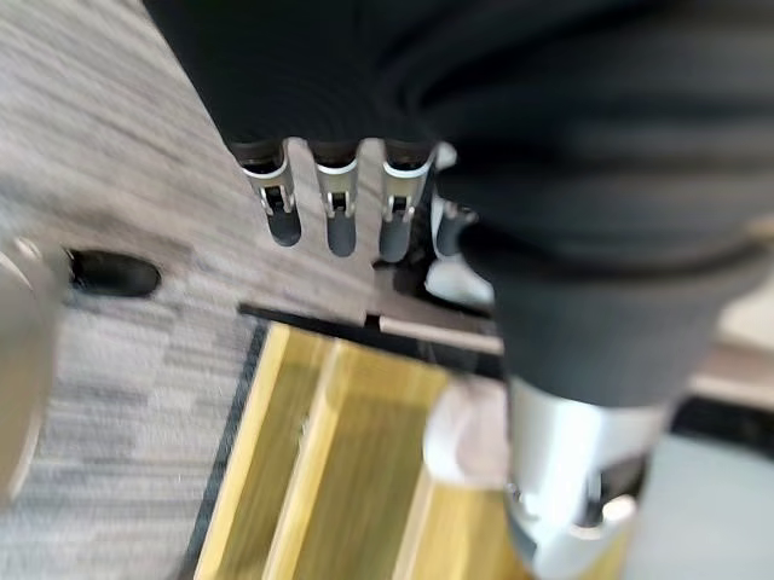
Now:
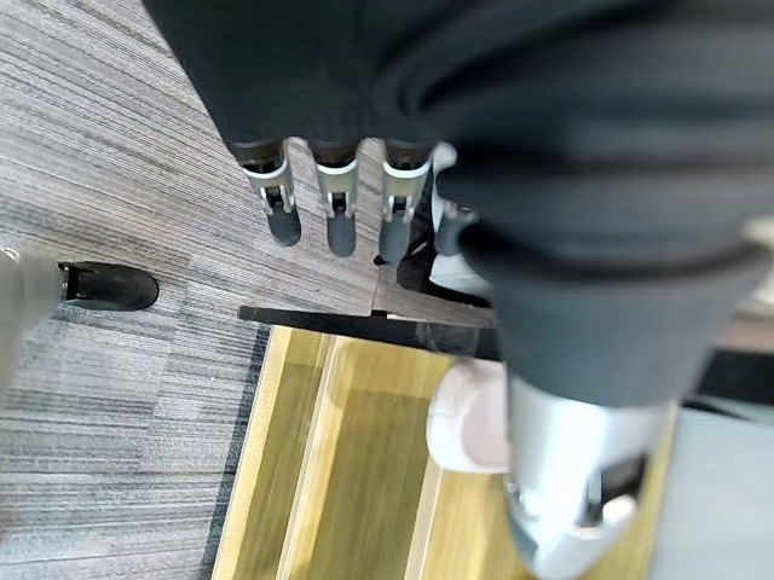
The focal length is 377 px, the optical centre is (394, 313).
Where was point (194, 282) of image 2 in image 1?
[195, 275]
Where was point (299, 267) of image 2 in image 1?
[298, 266]
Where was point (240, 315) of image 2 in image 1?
[239, 311]
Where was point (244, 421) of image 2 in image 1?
[237, 416]
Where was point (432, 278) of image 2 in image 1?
[427, 285]
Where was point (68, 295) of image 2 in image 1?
[72, 280]
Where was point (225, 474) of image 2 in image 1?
[215, 468]
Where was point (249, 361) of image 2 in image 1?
[245, 357]
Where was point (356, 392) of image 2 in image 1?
[352, 395]
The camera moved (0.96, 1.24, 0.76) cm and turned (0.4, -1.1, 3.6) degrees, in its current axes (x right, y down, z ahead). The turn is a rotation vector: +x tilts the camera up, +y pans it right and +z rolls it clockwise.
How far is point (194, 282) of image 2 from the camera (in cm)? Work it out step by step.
In image 1: (195, 275)
Lens distortion: small
With the camera's turn undone = (195, 275) rotated by (-0.4, 1.1, -3.6) degrees = (202, 290)
Parallax in x = 202 - 194 = 8 px, too small to triangulate
Depth ≈ 58.6 cm
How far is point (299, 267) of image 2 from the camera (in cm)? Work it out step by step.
In image 1: (298, 266)
Lens distortion: small
With the camera's turn undone = (298, 266) rotated by (-0.4, 1.1, -3.6) degrees = (303, 275)
Parallax in y = 275 - 267 = 8 px, too small to triangulate
Depth ≈ 68.3 cm
